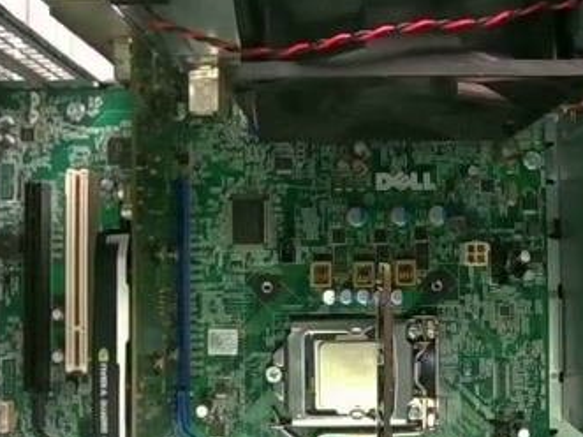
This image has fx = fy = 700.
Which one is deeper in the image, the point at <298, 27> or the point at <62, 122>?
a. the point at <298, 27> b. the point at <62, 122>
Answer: b
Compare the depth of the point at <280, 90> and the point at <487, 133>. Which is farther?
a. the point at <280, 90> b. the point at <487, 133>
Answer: b
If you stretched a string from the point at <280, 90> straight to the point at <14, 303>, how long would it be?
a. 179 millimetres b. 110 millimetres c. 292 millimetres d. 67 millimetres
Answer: a
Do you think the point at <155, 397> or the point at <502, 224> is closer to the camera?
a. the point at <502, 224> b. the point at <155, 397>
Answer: b
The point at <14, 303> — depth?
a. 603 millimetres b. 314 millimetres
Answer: b
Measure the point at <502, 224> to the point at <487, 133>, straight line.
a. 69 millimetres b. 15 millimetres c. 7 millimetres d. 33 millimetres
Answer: a
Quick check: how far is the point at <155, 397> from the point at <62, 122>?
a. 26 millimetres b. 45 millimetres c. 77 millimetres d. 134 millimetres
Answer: d
